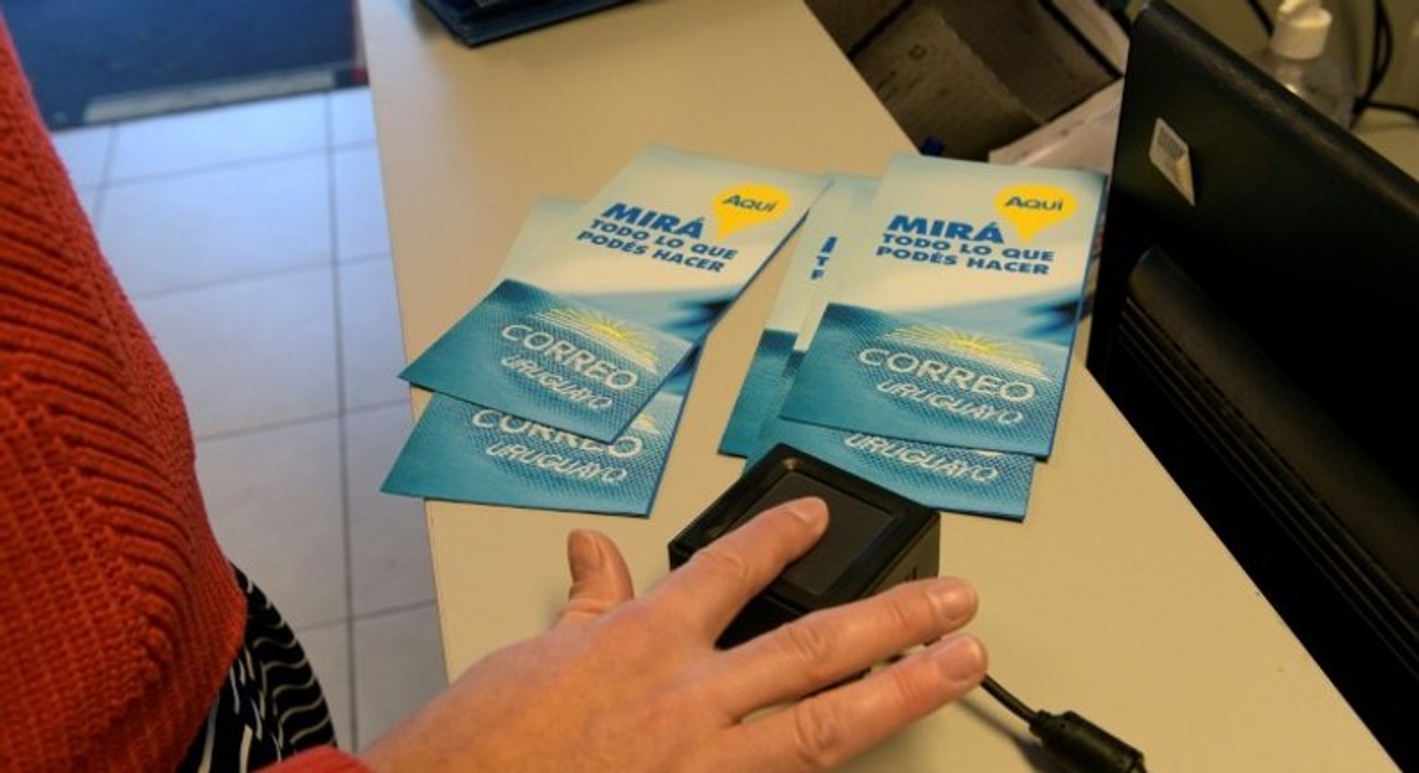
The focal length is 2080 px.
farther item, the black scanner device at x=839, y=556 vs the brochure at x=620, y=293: brochure
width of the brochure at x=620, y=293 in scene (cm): 8.5
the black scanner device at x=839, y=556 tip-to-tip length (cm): 10.1
